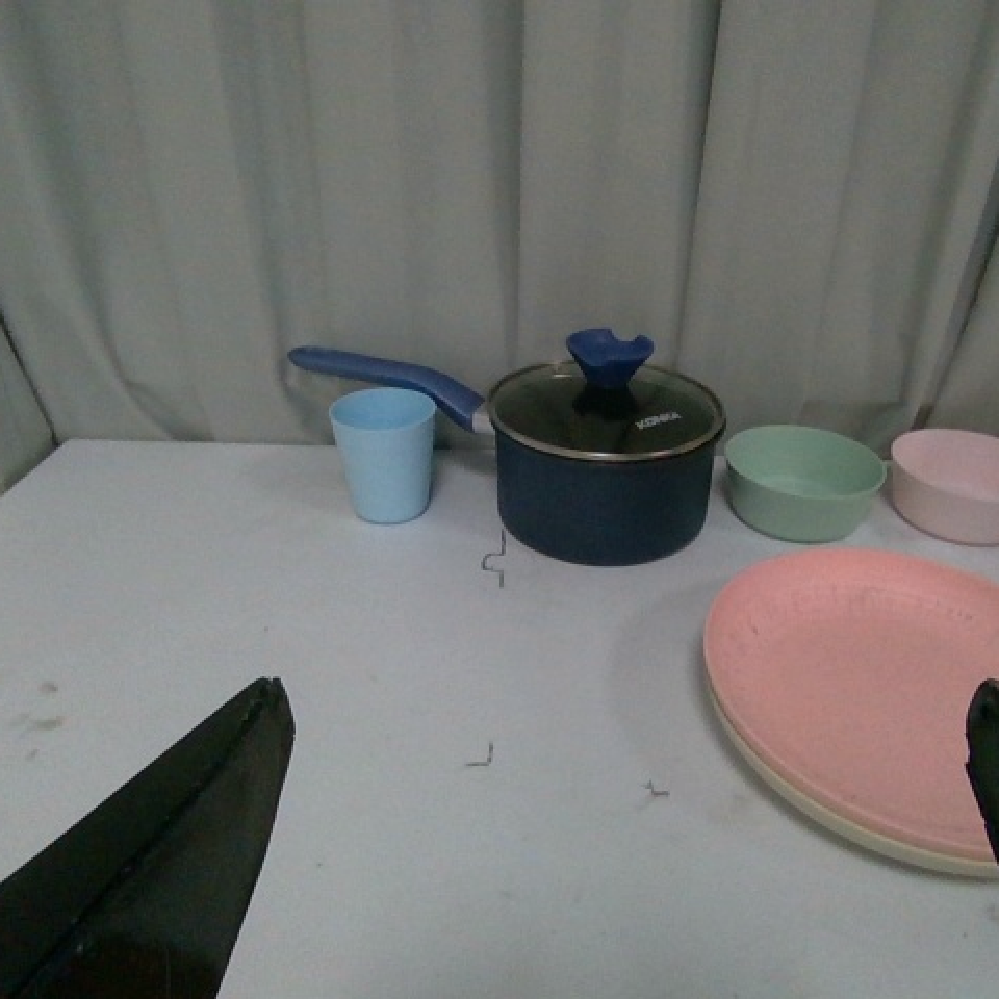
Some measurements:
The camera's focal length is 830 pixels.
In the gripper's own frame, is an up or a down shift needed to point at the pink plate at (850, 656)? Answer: Go down.
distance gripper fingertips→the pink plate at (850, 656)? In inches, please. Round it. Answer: The gap is 17 in.
